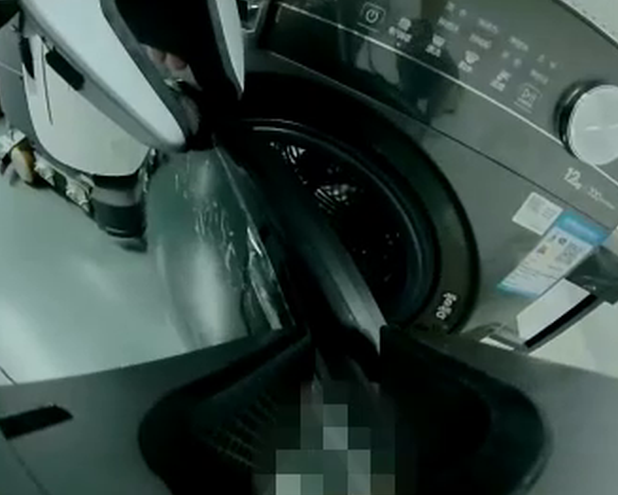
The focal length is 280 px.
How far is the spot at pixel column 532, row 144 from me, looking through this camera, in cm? ~20.1 cm
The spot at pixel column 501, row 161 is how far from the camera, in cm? ~22.2 cm
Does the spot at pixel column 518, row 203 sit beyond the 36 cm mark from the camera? No
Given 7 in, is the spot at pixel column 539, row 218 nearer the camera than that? No
